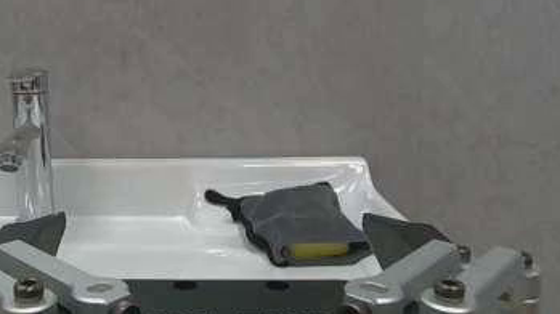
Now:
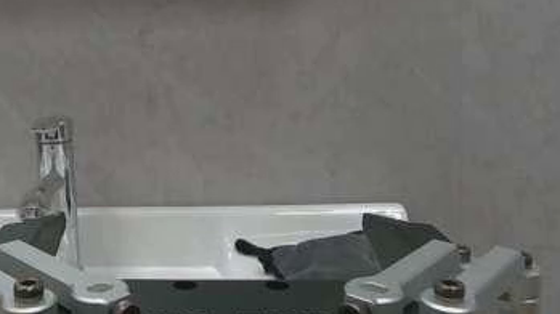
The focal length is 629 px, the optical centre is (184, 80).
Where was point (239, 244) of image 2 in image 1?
[209, 194]
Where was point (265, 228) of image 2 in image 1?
[234, 178]
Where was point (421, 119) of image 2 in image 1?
[384, 77]
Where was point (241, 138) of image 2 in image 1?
[212, 93]
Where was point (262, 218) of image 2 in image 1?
[231, 170]
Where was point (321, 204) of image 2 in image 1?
[288, 157]
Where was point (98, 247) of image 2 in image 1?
[73, 197]
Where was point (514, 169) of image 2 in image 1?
[470, 125]
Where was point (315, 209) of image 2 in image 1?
[281, 161]
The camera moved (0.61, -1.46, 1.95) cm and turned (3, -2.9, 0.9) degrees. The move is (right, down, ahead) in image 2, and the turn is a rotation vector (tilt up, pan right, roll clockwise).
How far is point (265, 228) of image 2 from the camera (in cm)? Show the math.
Match in image 1: (234, 178)
Lens distortion: small
With the camera's turn undone = (234, 178) rotated by (-3, 2.9, -0.9) degrees = (269, 212)
Disparity in y = 212 - 228 = -16 px
Pixels from centre = 212 - 80 = 132 px
Depth = (focal length * move down - pixels from centre * move ahead) / disparity = (629 * (-1.46) - 132 * 1.95) / (-16) = (-918.34 - 257.4) / (-16) = -1175.74 / (-16) = 73.5 cm
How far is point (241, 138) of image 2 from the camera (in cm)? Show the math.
Match in image 1: (212, 93)
Lens distortion: small
With the camera's turn undone = (212, 93) rotated by (-3, 2.9, -0.9) degrees = (245, 125)
Disparity in y = 125 - 138 = -13 px
Pixels from centre = 125 - 80 = 45 px
Depth = (focal length * move down - pixels from centre * move ahead) / disparity = (629 * (-1.46) - 45 * 1.95) / (-13) = (-918.34 - 87.75) / (-13) = -1006.09 / (-13) = 77.4 cm
